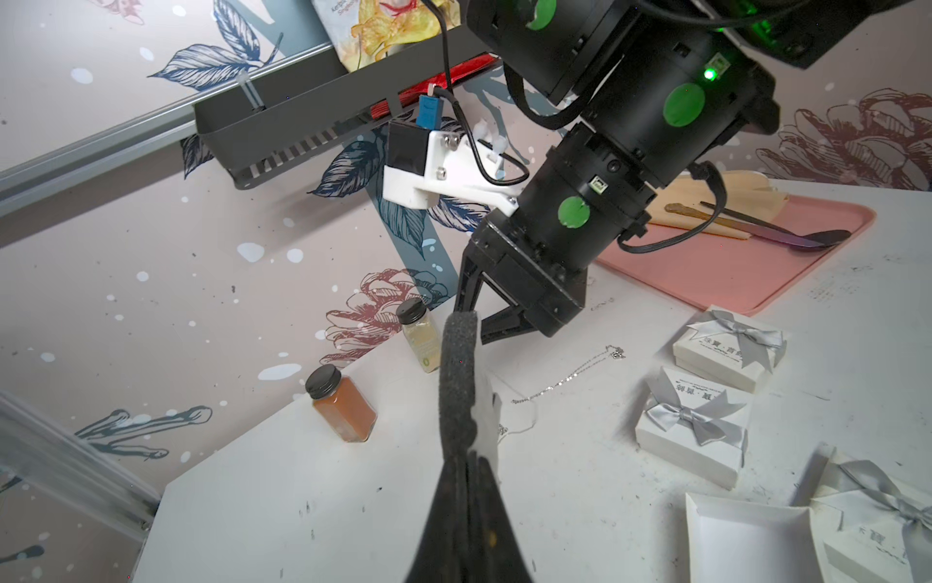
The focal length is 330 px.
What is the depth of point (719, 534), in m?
0.253
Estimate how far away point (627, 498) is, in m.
0.294
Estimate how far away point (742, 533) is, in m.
0.248
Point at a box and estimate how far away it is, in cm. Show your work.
Position in the image: (713, 460)
Endpoints: (681, 467), (709, 381)
Span in the image = sqrt((709 - 681)**2 + (467 - 381)**2) = 90 px
Real span ~ 7.8 cm
Distance from the camera = focal length * real span / span in the image = 330 * 7.8 / 90 = 28.6 cm
